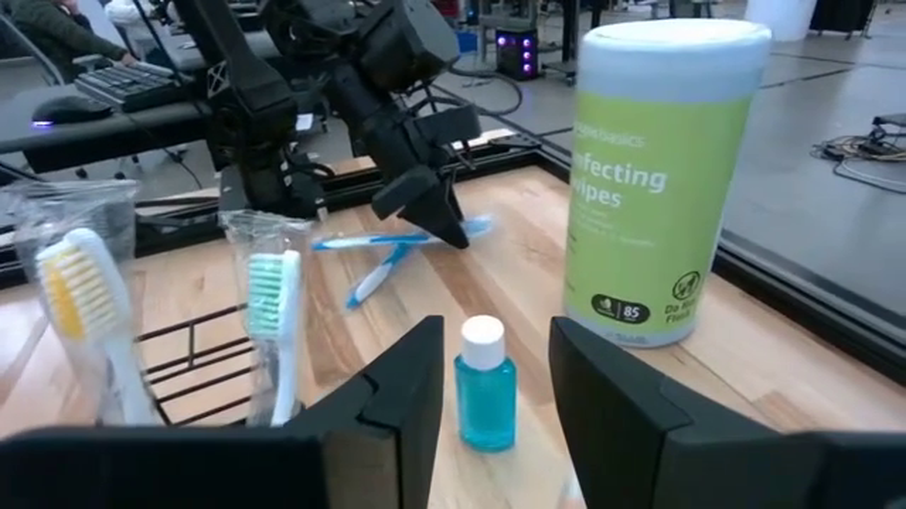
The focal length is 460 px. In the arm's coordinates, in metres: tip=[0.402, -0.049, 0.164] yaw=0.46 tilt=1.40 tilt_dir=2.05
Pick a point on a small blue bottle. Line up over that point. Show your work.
Small blue bottle: at (486, 368)
Spot straight below the gripper: below the image
Offset right in the image ≈ -0.003 m
Offset up in the image ≈ 0.097 m
Image right, in the arm's axes = (cos(yaw), sin(yaw)) = (cos(0.46), sin(0.46)) = (0.896, 0.444)
Image up, in the arm's axes = (-sin(yaw), cos(yaw)) = (-0.444, 0.896)
Move = offset right * image right + offset up * image up = -0.003 * (0.896, 0.444) + 0.097 * (-0.444, 0.896) = (-0.046, 0.086) m
Goal = tip + move = (0.402, -0.049) + (-0.046, 0.086) = (0.356, 0.037) m
Length of the move = sqrt((-0.046)^2 + 0.086^2) = 0.098 m
Lined up before moving (within 0.02 m)? 0.098 >= 0.02, so no
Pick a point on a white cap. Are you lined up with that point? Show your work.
White cap: at (483, 327)
Spot straight below the gripper: below the image
Offset right in the image ≈ -0.002 m
Offset up in the image ≈ 0.108 m
Image right, in the arm's axes = (cos(yaw), sin(yaw)) = (cos(0.46), sin(0.46)) = (0.896, 0.444)
Image up, in the arm's axes = (-sin(yaw), cos(yaw)) = (-0.444, 0.896)
Move = offset right * image right + offset up * image up = -0.002 * (0.896, 0.444) + 0.108 * (-0.444, 0.896) = (-0.050, 0.096) m
Goal = tip + move = (0.402, -0.049) + (-0.050, 0.096) = (0.352, 0.047) m
Length of the move = sqrt((-0.050)^2 + 0.096^2) = 0.108 m
Lined up (within 0.02 m)? 0.108 >= 0.02, so no
